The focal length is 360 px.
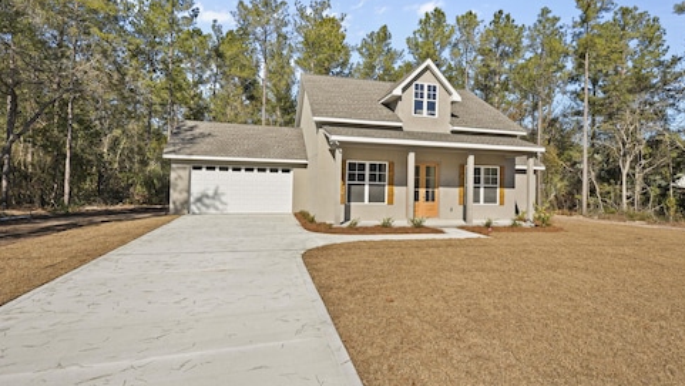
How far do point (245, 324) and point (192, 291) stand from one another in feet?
5.43

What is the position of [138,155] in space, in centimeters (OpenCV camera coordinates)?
(-1281, -247, 2469)

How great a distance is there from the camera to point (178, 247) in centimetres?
905

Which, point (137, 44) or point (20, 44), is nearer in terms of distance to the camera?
point (20, 44)

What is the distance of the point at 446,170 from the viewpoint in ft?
45.1

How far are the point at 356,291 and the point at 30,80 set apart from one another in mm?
17228

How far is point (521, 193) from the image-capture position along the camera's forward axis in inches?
641

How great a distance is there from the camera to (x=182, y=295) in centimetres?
540

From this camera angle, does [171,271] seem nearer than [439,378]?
No

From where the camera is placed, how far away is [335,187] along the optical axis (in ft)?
39.6

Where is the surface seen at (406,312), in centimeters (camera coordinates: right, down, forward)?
(84, 149, 449)

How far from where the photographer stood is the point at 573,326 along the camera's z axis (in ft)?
12.8

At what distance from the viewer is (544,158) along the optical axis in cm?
2354

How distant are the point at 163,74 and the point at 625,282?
28.5 m

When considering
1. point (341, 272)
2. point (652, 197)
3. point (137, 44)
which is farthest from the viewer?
point (137, 44)

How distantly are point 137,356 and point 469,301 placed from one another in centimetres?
385

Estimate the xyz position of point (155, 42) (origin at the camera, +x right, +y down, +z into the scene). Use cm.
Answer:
(-1256, -1046, 2583)

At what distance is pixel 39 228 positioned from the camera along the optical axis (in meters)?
13.6

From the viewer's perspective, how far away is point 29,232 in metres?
12.5

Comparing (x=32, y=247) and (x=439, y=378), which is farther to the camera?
(x=32, y=247)

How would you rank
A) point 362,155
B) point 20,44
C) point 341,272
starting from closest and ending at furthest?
point 341,272
point 362,155
point 20,44

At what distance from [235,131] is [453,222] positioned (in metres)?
12.8

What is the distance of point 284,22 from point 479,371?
3017cm
